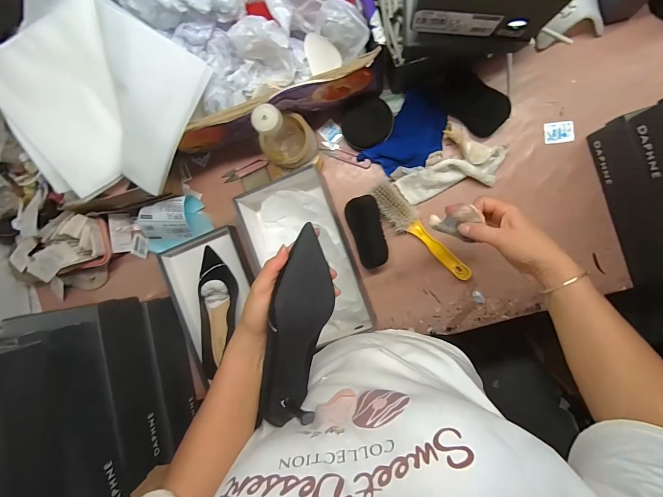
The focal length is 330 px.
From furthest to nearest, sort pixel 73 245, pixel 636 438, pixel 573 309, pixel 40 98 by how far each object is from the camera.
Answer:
1. pixel 73 245
2. pixel 40 98
3. pixel 573 309
4. pixel 636 438

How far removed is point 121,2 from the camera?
48.4cm

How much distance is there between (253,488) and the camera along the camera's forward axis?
241 mm

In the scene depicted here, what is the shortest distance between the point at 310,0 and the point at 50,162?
0.482 metres

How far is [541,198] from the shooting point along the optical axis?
565 mm

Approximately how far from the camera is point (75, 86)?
1.729ft

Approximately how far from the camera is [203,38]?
19.65 inches

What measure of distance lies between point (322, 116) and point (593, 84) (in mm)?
467

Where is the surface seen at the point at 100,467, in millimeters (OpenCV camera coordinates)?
(-325, 309, 461)

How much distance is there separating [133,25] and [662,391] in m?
0.749

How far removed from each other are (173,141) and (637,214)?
727 millimetres

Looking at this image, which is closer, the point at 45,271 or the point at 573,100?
the point at 573,100

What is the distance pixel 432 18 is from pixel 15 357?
0.622 meters

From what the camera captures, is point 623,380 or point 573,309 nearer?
point 623,380

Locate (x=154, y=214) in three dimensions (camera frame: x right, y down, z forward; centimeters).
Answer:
(-34.5, -6.6, 63.6)

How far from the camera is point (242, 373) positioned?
373 millimetres

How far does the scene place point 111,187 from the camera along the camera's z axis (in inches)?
23.24

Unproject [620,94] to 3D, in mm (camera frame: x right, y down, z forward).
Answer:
(488, -260, 550)

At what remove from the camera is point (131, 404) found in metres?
0.532

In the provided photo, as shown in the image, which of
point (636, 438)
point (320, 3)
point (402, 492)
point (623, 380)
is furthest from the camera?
point (320, 3)

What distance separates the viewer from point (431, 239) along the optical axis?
59.0 centimetres

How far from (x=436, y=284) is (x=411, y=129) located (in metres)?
0.285
